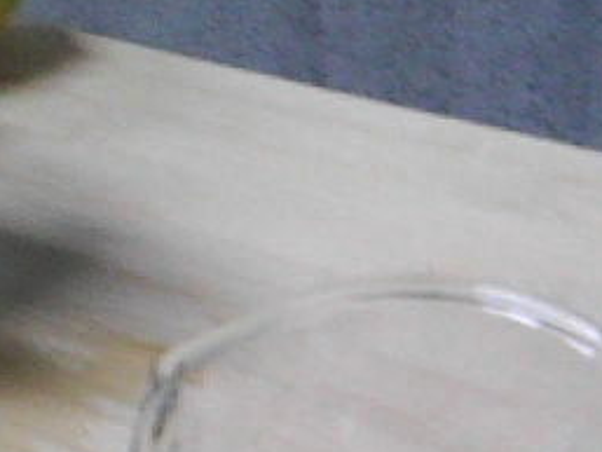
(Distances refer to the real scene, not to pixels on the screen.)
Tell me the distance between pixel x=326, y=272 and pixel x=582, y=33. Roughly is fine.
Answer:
7 in
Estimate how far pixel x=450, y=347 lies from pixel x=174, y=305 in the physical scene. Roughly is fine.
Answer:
6 in
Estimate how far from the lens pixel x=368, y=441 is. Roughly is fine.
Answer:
5 in
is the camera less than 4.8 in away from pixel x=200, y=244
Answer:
no
